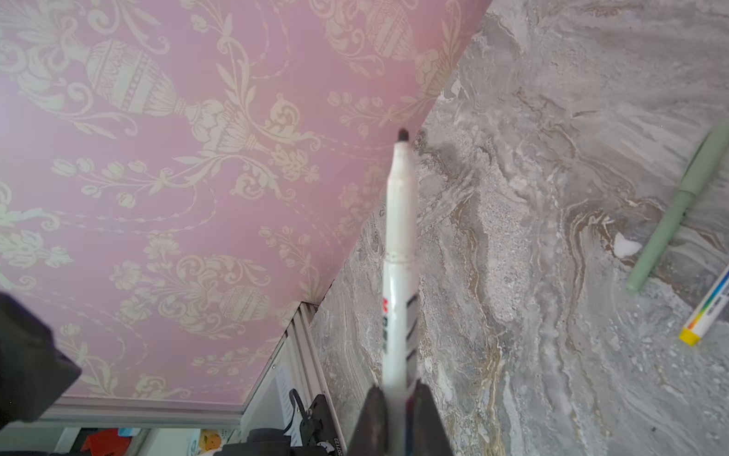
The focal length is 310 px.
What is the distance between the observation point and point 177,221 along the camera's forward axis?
1.802ft

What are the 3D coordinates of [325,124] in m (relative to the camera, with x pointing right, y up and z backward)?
(-0.066, 0.173, -0.564)

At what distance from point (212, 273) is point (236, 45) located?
1.199 feet

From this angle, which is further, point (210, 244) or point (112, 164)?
point (210, 244)

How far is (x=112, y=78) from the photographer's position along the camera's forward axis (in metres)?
0.448

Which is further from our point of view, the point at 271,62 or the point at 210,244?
the point at 210,244

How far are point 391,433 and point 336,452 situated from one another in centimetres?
42.5

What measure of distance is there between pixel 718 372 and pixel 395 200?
260mm

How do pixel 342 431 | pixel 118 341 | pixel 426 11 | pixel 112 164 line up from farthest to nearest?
pixel 118 341
pixel 426 11
pixel 112 164
pixel 342 431

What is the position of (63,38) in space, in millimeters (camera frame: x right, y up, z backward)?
(-364, 217, -418)

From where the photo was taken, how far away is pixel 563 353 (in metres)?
0.255

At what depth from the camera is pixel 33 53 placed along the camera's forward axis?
416mm

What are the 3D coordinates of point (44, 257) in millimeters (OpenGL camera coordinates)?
(-466, -40, -509)

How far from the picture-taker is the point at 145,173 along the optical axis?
506mm

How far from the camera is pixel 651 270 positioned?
0.726ft

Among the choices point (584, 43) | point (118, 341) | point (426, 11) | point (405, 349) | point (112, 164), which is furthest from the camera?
point (118, 341)

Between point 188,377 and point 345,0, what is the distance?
2.387 feet

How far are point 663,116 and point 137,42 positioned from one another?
0.608 meters

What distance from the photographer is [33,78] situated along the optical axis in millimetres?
425

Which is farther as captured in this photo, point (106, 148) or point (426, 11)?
point (426, 11)

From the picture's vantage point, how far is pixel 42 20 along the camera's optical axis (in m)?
0.407

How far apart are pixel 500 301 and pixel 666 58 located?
266 mm

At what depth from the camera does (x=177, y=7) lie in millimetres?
439
